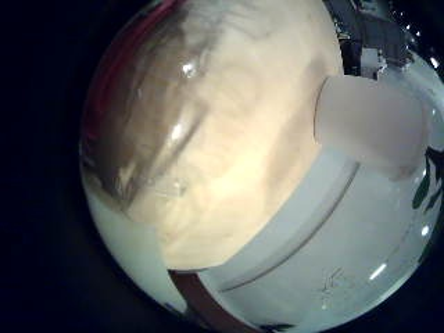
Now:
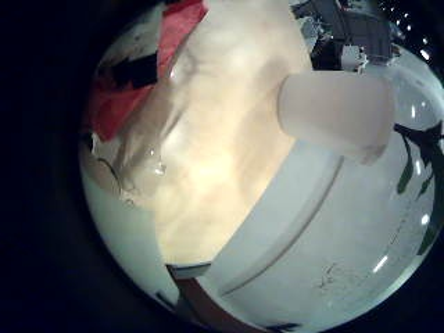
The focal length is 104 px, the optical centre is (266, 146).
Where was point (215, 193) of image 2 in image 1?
[237, 205]
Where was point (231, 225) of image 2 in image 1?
[244, 232]
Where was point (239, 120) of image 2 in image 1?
[276, 123]
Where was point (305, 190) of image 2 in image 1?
[317, 196]
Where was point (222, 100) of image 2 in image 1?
[261, 97]
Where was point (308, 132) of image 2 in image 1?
[346, 143]
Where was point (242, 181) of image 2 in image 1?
[266, 190]
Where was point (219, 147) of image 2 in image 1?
[250, 156]
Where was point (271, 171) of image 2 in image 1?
[294, 179]
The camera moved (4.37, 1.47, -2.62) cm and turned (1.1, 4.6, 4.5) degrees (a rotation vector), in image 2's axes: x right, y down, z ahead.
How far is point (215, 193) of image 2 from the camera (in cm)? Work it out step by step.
In image 1: (237, 205)
Lens distortion: too large to triangulate
Depth by eye ≈ 17.5 cm
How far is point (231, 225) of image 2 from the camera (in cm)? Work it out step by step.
In image 1: (244, 232)
Lens distortion: too large to triangulate
Depth by eye ≈ 24.1 cm
